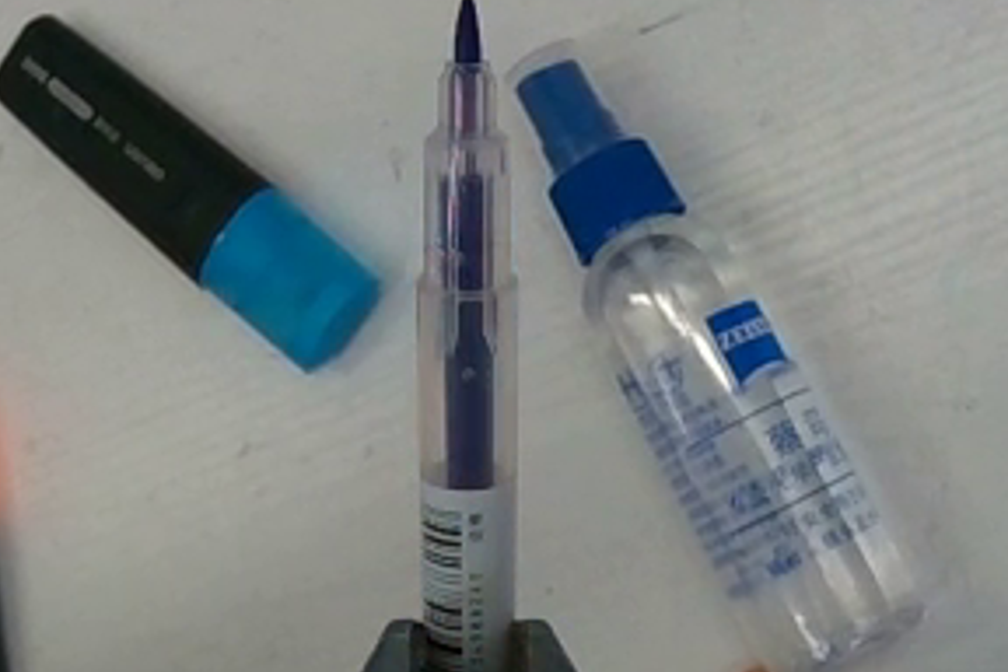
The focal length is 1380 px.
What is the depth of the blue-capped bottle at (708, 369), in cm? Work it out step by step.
Physical span ~ 12.6 cm
Endpoints: (548, 62), (856, 652)
Apparent span = sqrt((856 - 548)**2 + (652 - 62)**2) = 666 px
Depth = focal length * physical span / apparent span = 1380 * 12.6 / 666 = 26.1 cm
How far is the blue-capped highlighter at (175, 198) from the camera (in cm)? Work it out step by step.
Physical span ~ 2.6 cm
Endpoints: (145, 235), (221, 144)
Apparent span = sqrt((221 - 145)**2 + (235 - 144)**2) = 119 px
Depth = focal length * physical span / apparent span = 1380 * 2.6 / 119 = 30.2 cm
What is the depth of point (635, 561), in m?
0.28
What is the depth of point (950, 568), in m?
0.27
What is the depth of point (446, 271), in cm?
13.0
